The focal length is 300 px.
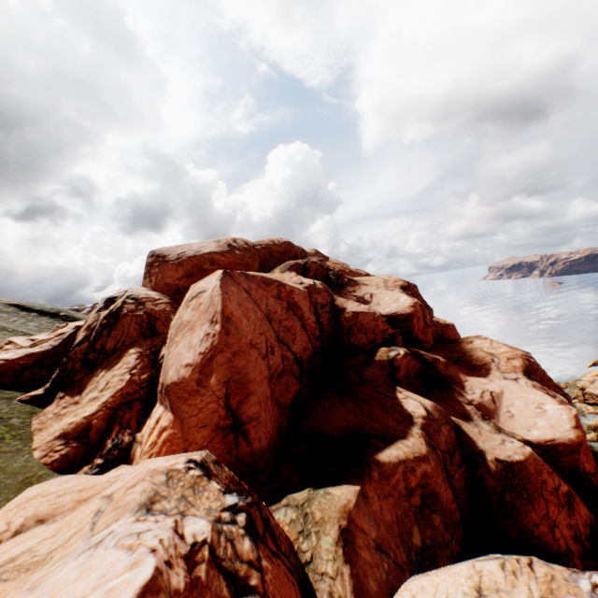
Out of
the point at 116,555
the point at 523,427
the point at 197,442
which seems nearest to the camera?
the point at 116,555

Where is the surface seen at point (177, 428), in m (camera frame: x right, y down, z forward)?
(-7.12, 7.55, 17.45)

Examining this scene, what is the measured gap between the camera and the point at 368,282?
41.4 meters

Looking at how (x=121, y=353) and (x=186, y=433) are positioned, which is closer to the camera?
(x=186, y=433)

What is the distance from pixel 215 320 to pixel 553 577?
16387mm

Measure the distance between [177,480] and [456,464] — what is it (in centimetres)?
1711

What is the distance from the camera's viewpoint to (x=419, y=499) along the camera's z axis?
48.3 feet

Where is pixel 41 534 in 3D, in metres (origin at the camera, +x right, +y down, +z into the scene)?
(-8.43, 7.73, 9.80)

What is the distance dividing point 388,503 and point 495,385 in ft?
59.9

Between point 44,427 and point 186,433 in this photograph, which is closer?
point 186,433

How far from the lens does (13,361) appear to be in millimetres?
29219

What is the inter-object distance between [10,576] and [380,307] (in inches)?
1230

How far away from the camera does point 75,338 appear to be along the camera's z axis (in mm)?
32062

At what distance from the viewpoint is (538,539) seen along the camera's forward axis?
1709 cm

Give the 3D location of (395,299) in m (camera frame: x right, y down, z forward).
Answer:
(11.04, 0.05, 34.12)

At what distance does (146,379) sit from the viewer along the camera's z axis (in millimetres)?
23391

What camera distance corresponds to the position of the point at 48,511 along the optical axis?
44.1 ft

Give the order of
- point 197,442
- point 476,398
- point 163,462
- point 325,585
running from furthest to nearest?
point 476,398, point 197,442, point 163,462, point 325,585

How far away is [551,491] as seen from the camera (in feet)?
59.8

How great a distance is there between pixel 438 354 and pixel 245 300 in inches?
850

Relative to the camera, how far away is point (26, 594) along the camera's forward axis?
21.4 ft

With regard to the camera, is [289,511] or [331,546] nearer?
[331,546]

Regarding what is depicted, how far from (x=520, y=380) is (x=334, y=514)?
77.4 ft
